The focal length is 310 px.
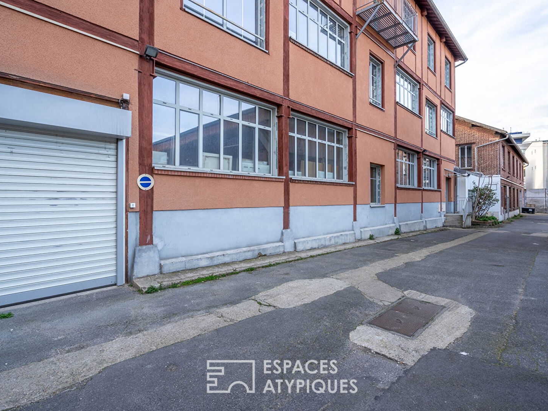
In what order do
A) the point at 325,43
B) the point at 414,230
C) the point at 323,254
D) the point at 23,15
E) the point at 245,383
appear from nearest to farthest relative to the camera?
the point at 245,383 < the point at 23,15 < the point at 323,254 < the point at 325,43 < the point at 414,230

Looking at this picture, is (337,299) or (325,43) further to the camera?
(325,43)

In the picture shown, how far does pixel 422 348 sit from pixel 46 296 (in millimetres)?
5577

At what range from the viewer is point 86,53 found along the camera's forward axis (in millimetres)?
5412

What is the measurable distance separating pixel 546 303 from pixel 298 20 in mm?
9593

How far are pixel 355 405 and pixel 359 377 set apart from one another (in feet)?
1.34

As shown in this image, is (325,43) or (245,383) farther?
(325,43)

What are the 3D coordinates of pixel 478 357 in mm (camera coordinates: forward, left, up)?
(3149, -2151, -1592)

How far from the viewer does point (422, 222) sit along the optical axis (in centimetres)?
1649

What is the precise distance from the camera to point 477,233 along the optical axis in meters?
15.3

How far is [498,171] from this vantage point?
2534cm

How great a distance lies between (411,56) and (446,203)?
10.5 m

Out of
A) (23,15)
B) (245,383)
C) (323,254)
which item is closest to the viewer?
(245,383)

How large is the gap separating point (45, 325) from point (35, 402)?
178 centimetres

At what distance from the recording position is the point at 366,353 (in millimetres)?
3246

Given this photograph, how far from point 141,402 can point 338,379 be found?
1673 mm

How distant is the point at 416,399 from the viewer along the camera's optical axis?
2468 mm

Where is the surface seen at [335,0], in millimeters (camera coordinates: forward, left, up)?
(10909, -2233, 7370)

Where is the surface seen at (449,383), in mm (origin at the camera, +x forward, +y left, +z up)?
(2689, -1570, -1591)

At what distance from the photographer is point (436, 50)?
62.1 ft

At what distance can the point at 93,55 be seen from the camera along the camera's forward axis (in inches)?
216

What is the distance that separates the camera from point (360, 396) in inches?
99.4

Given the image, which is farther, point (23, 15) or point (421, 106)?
point (421, 106)
